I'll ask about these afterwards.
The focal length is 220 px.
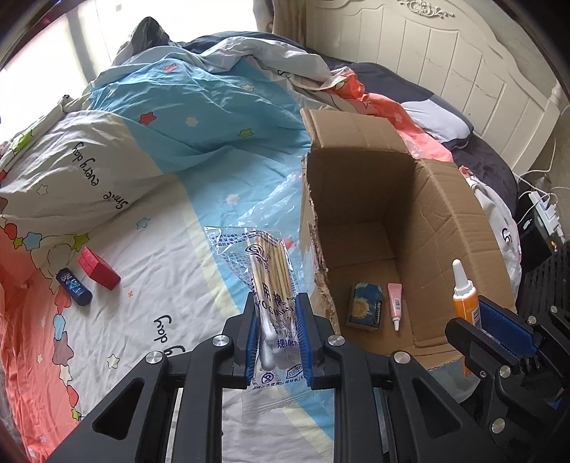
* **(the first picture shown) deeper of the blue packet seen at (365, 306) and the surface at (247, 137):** The surface at (247, 137)
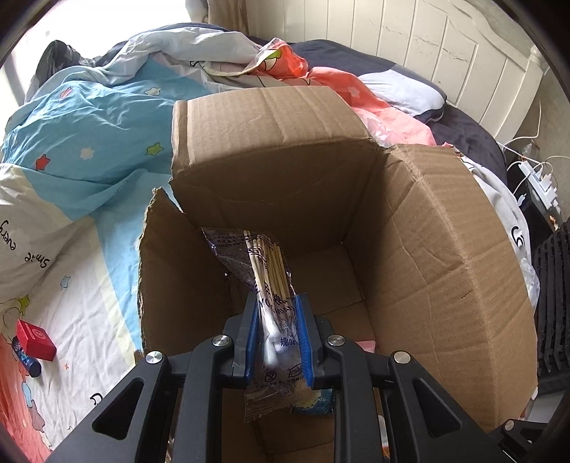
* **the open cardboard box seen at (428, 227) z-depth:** 12 centimetres
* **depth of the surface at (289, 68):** 39 centimetres
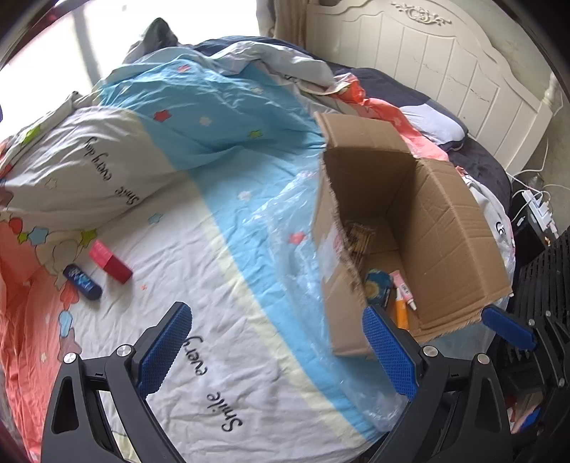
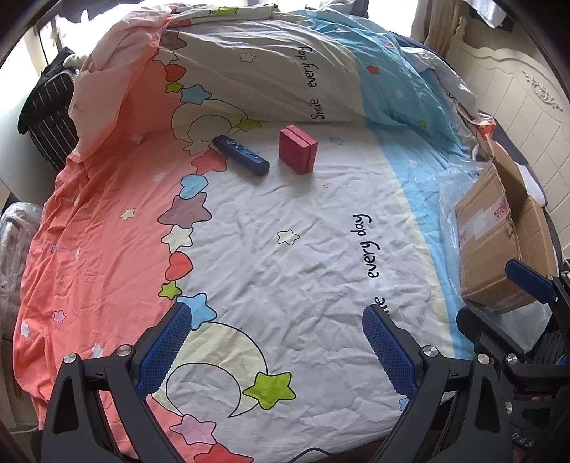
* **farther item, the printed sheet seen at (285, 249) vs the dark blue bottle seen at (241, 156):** The dark blue bottle
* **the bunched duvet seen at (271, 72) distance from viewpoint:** 36 centimetres
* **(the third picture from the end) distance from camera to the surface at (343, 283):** 24 centimetres
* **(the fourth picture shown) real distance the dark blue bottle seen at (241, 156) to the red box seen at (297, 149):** 11 centimetres
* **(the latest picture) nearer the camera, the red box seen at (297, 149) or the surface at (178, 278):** The surface at (178, 278)
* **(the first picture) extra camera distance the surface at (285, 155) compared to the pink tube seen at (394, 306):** 18 centimetres
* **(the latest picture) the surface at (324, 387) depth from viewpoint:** 24 centimetres
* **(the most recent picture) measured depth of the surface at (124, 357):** 6 centimetres
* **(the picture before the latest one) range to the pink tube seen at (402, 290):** 31 centimetres
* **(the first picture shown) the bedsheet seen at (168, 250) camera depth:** 37 centimetres
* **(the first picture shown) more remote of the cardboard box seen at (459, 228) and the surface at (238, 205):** The surface at (238, 205)
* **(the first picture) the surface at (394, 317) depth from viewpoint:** 27 centimetres
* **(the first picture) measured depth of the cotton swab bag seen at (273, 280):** 13 centimetres
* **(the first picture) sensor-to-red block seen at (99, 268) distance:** 28 centimetres
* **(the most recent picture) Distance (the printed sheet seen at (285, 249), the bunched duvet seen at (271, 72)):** 38 centimetres
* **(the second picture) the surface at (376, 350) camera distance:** 21 centimetres
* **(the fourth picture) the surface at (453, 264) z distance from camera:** 32 centimetres
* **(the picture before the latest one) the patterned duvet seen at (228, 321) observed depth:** 31 centimetres
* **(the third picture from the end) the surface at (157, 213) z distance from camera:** 12 centimetres
